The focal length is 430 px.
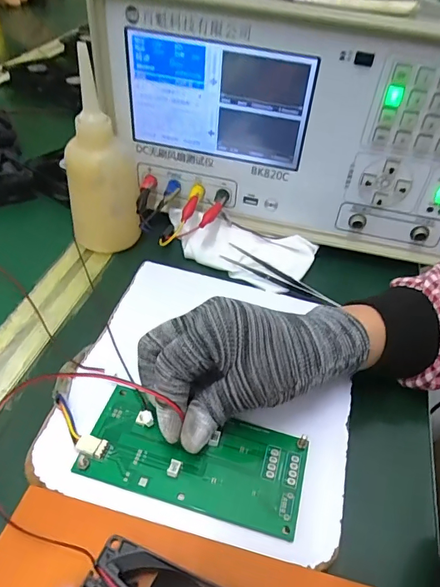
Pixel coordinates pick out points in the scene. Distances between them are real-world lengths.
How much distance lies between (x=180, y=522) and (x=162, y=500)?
0.054 feet

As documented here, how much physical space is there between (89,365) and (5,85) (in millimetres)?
633

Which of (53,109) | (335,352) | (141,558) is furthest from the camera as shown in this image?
(53,109)

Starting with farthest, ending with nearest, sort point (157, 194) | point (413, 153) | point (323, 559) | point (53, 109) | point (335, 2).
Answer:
point (53, 109) > point (157, 194) > point (413, 153) > point (335, 2) > point (323, 559)

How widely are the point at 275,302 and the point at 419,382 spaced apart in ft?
0.45

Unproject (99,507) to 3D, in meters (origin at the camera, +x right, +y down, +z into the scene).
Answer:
(-0.067, 0.120, 0.230)

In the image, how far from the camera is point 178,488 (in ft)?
0.80

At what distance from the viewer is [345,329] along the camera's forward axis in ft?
0.88

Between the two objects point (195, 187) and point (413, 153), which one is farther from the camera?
point (195, 187)

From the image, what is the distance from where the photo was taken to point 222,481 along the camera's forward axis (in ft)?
0.81

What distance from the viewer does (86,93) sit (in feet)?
1.17

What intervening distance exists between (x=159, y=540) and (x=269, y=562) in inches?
2.37

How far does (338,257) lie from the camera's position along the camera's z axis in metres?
0.43

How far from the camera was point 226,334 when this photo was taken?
9.53 inches

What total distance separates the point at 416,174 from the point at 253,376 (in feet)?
0.82

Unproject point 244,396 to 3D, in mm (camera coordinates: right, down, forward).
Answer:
(14, 61, 246)

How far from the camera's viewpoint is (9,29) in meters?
1.13

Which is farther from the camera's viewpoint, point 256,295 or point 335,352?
point 256,295

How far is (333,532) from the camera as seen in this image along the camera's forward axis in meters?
0.23

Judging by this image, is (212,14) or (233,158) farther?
(233,158)

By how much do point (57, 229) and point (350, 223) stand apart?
0.999 ft

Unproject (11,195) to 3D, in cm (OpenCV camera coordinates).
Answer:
(-22.3, -10.2, 47.7)

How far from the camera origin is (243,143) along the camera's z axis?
1.320ft
